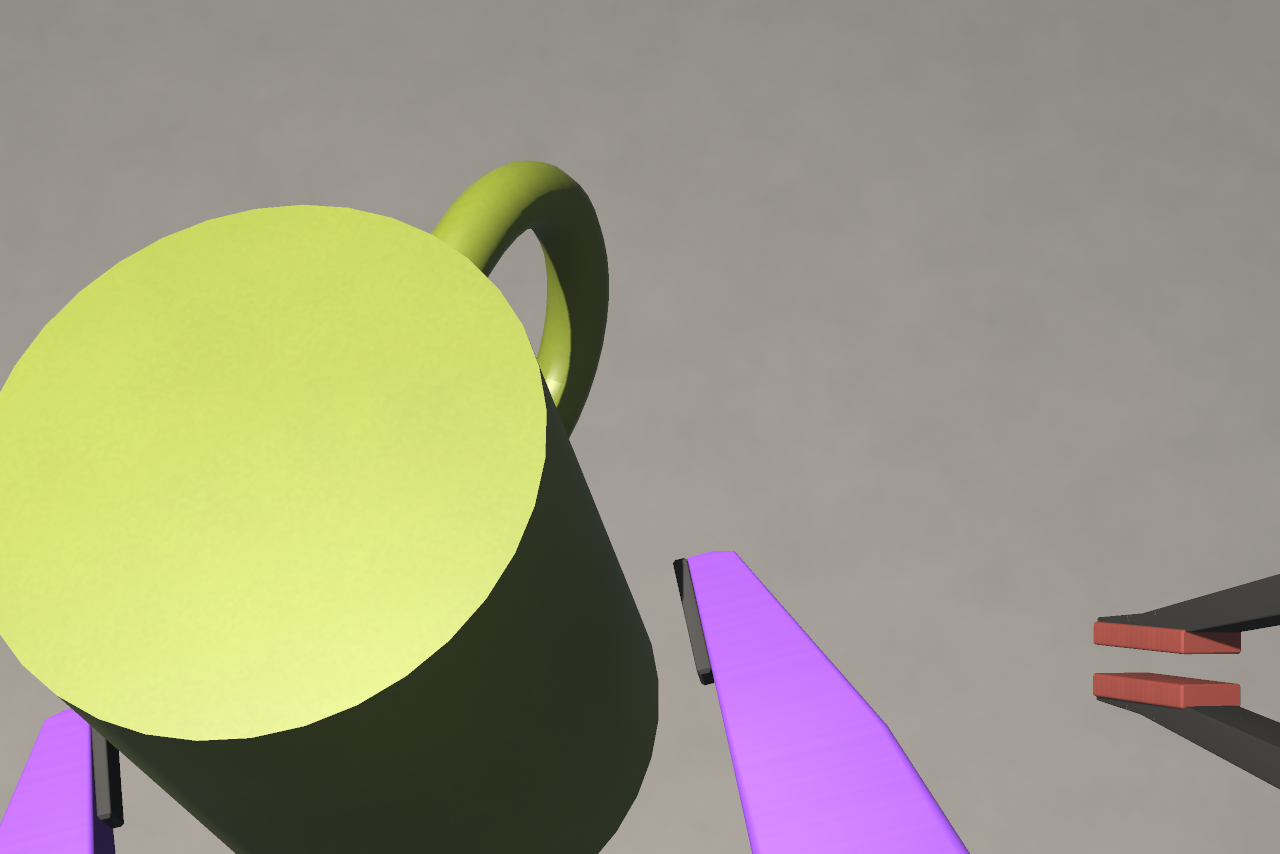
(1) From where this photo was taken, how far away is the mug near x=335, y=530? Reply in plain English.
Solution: Roughly 25.0 cm.
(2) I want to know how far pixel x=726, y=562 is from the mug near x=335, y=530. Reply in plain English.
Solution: I'd say 6.1 cm.
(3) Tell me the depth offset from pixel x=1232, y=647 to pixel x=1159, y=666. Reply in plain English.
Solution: Looks like 92.6 cm.
